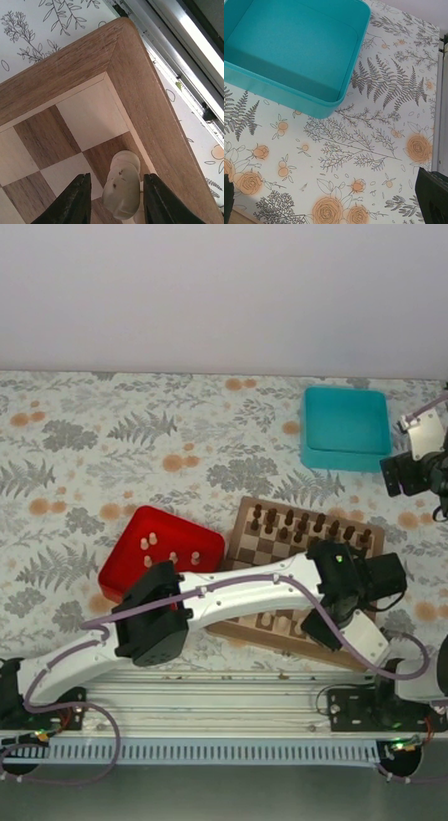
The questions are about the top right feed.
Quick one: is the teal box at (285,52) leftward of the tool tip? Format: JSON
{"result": true}

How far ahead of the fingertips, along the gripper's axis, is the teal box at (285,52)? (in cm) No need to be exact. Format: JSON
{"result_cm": 25}

